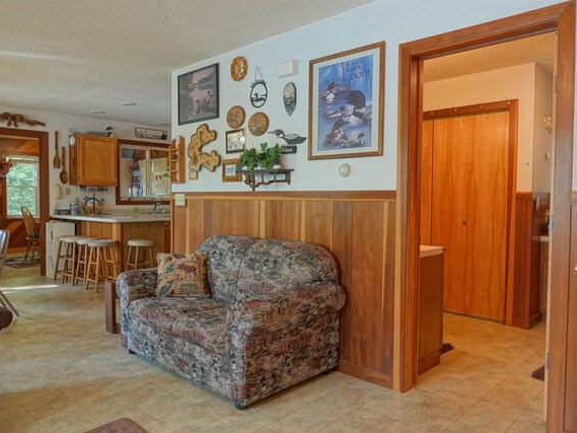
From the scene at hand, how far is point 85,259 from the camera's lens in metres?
5.62

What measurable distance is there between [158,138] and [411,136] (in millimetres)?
5967

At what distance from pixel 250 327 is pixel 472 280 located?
2.94 m

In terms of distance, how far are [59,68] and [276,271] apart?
3.17 metres

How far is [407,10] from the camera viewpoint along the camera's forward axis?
2.71m

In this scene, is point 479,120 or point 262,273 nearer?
point 262,273

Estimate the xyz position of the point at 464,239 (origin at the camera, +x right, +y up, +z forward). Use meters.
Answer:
(1.80, -0.24, 4.52)

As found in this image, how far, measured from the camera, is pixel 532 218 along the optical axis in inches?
163

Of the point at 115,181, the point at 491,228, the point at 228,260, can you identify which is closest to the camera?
the point at 228,260

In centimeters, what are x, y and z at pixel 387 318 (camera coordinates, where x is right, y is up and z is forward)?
(64, -66, 283)

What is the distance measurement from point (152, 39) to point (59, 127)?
12.8 feet

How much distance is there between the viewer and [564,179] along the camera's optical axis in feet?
7.15

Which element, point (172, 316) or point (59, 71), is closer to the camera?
point (172, 316)

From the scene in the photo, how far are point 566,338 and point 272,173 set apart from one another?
6.98 feet

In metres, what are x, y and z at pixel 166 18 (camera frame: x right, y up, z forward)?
(-0.87, 1.42, 3.13)

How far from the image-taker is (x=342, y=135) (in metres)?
3.02

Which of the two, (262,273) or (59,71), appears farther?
(59,71)

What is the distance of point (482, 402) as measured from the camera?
8.64 ft

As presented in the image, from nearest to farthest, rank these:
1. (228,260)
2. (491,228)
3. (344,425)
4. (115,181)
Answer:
(344,425)
(228,260)
(491,228)
(115,181)

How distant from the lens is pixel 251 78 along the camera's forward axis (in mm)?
3654

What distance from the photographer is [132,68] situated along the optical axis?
4338 millimetres

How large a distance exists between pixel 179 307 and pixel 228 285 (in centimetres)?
42

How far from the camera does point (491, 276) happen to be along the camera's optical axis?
432 centimetres
